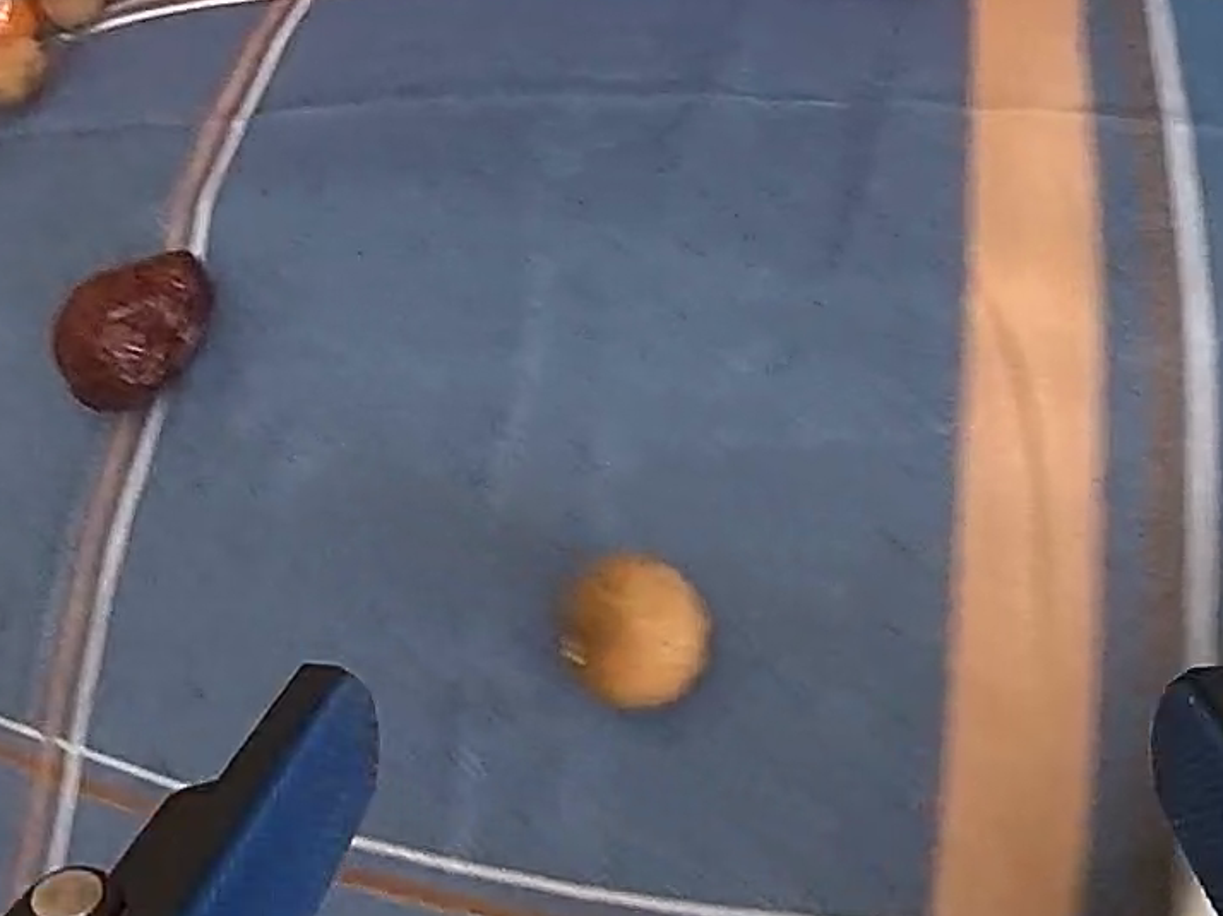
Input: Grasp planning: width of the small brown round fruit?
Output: About 1.0 inches
